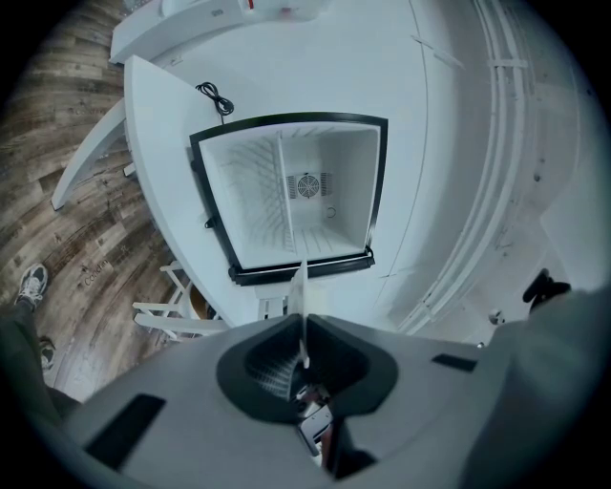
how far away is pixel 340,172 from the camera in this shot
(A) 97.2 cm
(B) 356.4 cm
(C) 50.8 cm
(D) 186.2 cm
(C)
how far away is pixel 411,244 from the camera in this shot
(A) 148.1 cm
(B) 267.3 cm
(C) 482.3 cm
(A)
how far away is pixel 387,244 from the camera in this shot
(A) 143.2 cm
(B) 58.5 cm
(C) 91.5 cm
(A)
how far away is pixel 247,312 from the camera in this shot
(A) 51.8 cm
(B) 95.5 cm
(A)
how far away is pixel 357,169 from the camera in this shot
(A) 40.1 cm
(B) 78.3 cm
(A)
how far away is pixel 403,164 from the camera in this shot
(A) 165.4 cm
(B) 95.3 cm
(B)
